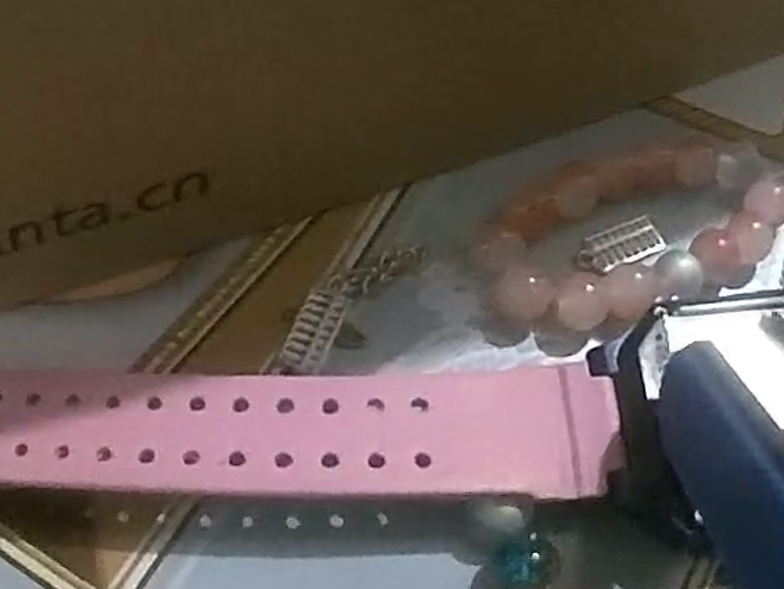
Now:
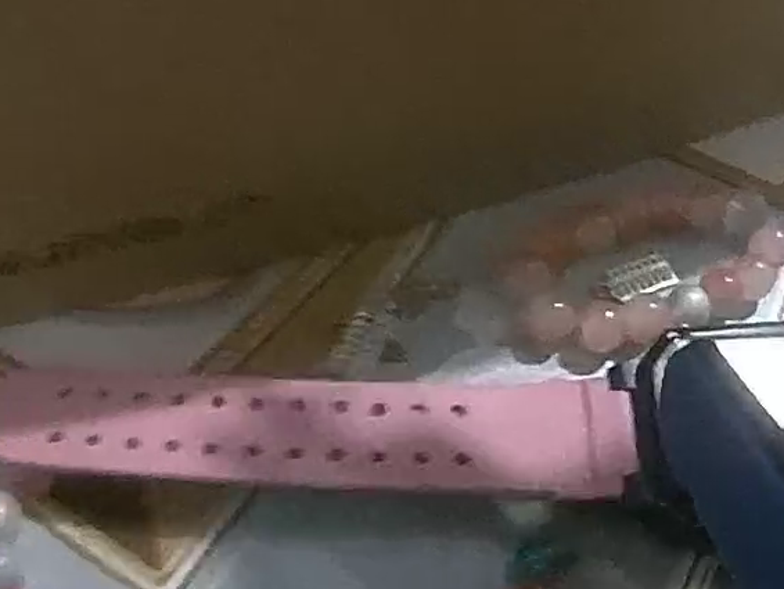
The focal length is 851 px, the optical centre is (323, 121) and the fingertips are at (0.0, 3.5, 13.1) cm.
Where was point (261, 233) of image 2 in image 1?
[206, 212]
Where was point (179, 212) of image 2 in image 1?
[113, 195]
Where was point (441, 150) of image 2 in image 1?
[392, 114]
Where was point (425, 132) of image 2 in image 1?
[372, 95]
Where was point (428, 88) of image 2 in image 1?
[368, 47]
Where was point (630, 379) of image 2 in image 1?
[613, 362]
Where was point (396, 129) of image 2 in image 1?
[337, 95]
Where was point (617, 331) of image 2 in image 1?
[599, 306]
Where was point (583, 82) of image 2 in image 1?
[548, 32]
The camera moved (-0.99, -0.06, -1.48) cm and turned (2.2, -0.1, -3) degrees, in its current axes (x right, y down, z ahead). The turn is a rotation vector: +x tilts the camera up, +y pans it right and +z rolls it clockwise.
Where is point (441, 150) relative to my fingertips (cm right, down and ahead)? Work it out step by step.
In image 1: (392, 114)
Lens distortion: small
With the camera's turn undone = (392, 114) rotated by (-2.2, 0.1, 3) degrees = (393, 150)
Parallax in x = 393 - 441 = -48 px
Pixels from centre = 393 - 323 = 70 px
Depth = (focal length * move right - pixels from centre * move ahead) / parallax = (851 * (-0.99) - 70 * (-1.48)) / (-48) = (-842.49 - (-103.6)) / (-48) = -738.89 / (-48) = 15.4 cm
Right of the camera = (x - centre x) * depth / focal length = (441 - 323) * 15.4 / 851 = 2.1 cm
Down from the camera = (y - centre y) * depth / focal length = (150 - 121) * 15.4 / 851 = 0.5 cm
Offset = (right, down, depth) - fingertips = (2.1, 0.5, 15.4) - (0.0, 3.5, 13.1) = (2.1, -3.0, 2.3) cm
If I closed now, would that point be between the fingertips? no
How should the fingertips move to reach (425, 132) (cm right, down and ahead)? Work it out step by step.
In image 1: (372, 95)
Lens distortion: small
With the camera's turn undone = (372, 95) rotated by (-2.2, 0.1, 3) degrees = (374, 130)
Parallax in x = 374 - 425 = -51 px
Pixels from centre = 374 - 323 = 51 px
Depth = (focal length * move right - pixels from centre * move ahead) / parallax = (851 * (-0.99) - 51 * (-1.48)) / (-51) = (-842.49 - (-75.48)) / (-51) = -767.01 / (-51) = 15.0 cm
Right of the camera = (x - centre x) * depth / focal length = (425 - 323) * 15.0 / 851 = 1.8 cm
Down from the camera = (y - centre y) * depth / focal length = (132 - 121) * 15.0 / 851 = 0.2 cm
Offset = (right, down, depth) - fingertips = (1.8, 0.2, 15.0) - (0.0, 3.5, 13.1) = (1.8, -3.3, 1.9) cm
If I closed now, would that point be between the fingertips? no
